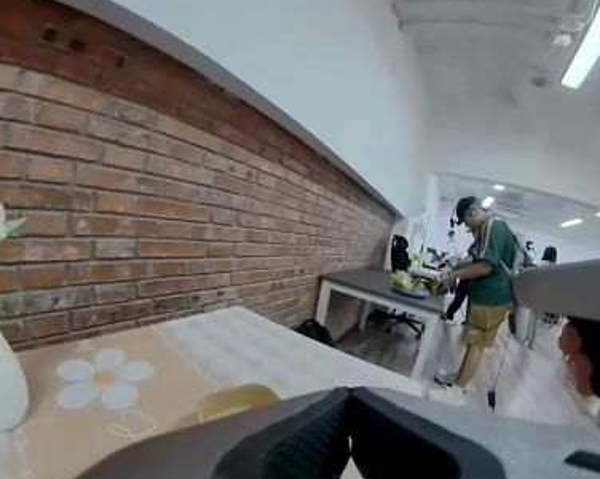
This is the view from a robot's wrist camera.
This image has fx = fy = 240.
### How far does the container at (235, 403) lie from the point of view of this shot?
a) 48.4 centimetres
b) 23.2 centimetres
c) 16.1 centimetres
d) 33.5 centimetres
d) 33.5 centimetres

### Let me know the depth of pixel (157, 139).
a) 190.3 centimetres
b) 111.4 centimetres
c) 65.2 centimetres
c) 65.2 centimetres

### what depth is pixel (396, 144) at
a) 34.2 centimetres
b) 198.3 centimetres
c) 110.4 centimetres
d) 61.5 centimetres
b) 198.3 centimetres

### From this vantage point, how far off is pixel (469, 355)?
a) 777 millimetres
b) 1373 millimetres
b) 1373 millimetres

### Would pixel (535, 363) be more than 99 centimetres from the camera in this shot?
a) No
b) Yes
b) Yes

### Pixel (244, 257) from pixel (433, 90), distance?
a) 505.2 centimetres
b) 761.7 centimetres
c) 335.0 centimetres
c) 335.0 centimetres

